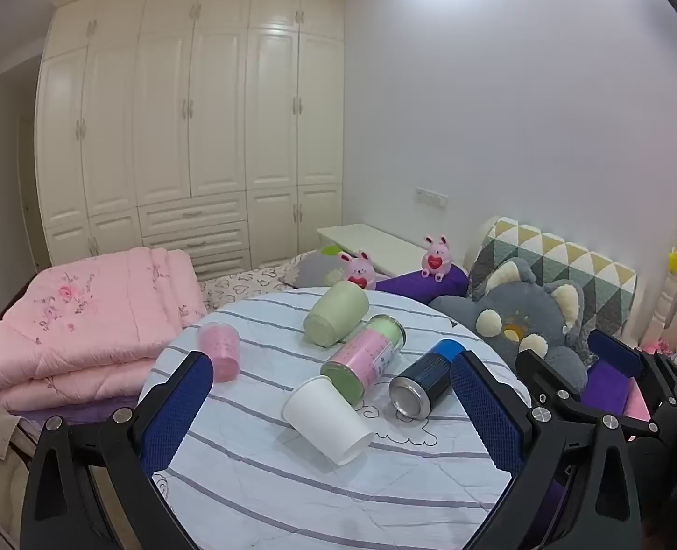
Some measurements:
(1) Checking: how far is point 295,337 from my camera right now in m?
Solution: Around 0.47 m.
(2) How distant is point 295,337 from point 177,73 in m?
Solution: Around 1.92 m.
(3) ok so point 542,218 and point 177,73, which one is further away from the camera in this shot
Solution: Point 177,73.
